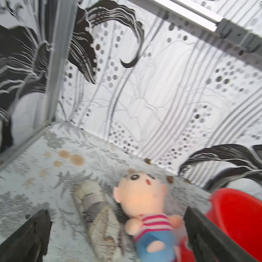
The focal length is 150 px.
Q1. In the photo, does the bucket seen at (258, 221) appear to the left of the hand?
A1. No.

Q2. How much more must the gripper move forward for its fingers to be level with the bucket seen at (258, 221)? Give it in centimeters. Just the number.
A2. 14

